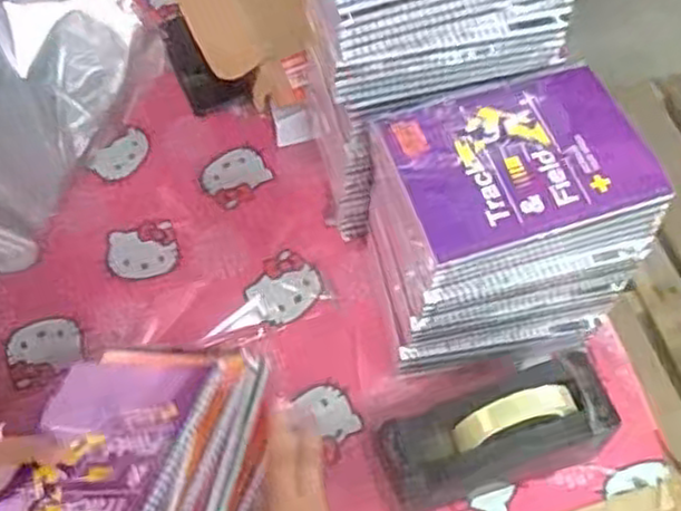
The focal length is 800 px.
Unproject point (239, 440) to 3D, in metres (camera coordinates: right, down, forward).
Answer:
(-0.080, 0.145, 0.628)

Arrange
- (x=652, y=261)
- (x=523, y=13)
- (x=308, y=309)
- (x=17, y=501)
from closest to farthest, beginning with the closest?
1. (x=17, y=501)
2. (x=523, y=13)
3. (x=308, y=309)
4. (x=652, y=261)

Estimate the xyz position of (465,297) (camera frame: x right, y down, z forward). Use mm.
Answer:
(104, 35, 679)

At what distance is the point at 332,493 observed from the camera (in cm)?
75.1

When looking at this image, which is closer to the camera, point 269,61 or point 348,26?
point 348,26

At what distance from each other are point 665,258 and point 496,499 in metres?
0.95

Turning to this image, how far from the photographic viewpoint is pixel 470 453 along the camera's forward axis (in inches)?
27.19

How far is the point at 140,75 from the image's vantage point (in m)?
0.99

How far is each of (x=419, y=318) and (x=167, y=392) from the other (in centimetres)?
22.8

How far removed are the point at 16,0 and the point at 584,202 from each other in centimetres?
66.9

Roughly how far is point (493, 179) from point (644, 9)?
1.65m

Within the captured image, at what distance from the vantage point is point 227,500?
0.60m

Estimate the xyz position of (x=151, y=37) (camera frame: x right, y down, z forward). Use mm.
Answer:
(-242, -278, 1019)

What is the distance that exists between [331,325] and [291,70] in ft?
0.99

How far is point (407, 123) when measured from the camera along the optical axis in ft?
2.34

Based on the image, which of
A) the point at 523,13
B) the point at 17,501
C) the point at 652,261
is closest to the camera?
the point at 17,501

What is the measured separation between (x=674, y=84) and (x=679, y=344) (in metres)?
0.62

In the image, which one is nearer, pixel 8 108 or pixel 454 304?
pixel 454 304

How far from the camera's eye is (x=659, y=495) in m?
0.75

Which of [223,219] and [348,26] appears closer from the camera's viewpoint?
[348,26]

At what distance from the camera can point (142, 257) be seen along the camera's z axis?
0.88 metres

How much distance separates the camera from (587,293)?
0.74 m

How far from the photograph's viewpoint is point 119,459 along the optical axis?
59.3cm
